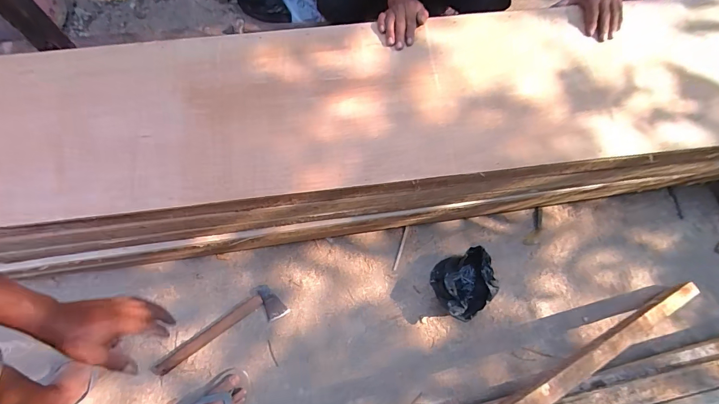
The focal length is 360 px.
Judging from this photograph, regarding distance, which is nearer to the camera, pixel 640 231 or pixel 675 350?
pixel 675 350

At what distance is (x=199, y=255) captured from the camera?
3.229 ft

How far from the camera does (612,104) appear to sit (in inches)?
30.89

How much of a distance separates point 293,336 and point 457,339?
18.16 inches

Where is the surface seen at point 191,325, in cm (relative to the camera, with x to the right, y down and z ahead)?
(-45.3, 33.4, 95.2)

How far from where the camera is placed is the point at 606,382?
3.006 ft

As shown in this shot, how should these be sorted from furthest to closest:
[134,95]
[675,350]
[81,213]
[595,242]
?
[595,242], [675,350], [134,95], [81,213]

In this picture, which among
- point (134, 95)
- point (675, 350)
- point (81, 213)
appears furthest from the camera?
point (675, 350)

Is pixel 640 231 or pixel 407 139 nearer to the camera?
pixel 407 139

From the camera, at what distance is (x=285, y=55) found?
0.789 meters

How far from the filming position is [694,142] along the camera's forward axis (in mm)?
760

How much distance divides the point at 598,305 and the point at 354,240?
2.464 ft

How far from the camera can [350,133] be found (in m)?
0.748

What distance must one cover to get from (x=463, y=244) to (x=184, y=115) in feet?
2.711

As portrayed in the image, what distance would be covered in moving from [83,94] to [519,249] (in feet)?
3.968

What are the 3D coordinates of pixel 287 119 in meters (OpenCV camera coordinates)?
(-0.150, -0.170, 0.742)

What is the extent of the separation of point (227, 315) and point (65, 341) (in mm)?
533

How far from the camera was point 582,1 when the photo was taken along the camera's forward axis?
83.9 cm

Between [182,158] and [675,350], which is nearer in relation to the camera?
[182,158]

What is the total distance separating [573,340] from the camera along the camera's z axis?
1.037 metres

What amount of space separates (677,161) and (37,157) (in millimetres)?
1384

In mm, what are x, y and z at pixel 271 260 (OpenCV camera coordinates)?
(-256, 172, 1037)

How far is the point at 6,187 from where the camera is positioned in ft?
2.281
